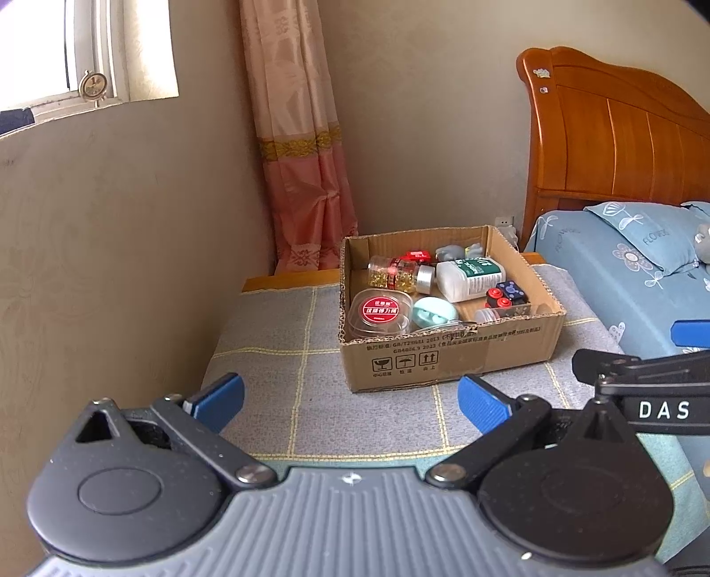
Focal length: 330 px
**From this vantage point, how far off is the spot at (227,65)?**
61.7 cm

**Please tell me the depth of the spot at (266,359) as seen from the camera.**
41.7 cm

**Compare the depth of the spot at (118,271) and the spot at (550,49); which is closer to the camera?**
the spot at (118,271)

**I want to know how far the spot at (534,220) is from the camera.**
106.7 cm

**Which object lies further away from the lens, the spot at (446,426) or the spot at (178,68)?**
the spot at (178,68)

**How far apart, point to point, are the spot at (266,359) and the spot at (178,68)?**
51.9 cm

